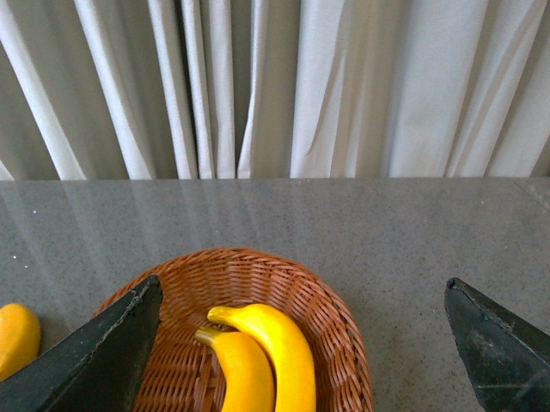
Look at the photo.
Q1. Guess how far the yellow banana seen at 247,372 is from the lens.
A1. Around 270 mm.

